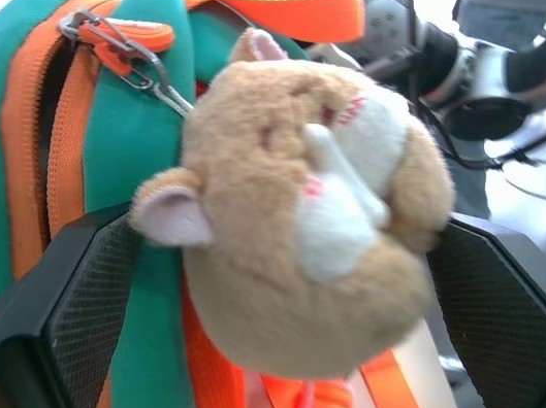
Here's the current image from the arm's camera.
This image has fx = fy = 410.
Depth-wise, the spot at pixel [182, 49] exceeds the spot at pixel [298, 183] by 3 cm.
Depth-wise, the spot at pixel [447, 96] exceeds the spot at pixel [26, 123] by 24 cm.
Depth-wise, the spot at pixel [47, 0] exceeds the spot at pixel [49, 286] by 5 cm.
